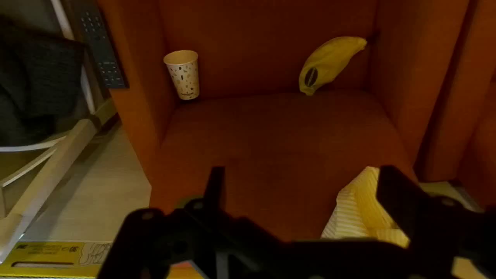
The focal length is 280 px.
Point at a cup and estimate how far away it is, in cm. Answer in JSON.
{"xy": [181, 59], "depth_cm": 75.8}
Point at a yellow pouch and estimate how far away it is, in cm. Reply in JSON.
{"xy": [326, 62], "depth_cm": 74.3}
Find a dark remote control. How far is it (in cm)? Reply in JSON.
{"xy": [92, 22], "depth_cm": 52.6}
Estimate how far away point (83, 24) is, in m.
0.53
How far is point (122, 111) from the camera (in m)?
0.66
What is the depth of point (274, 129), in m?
0.72
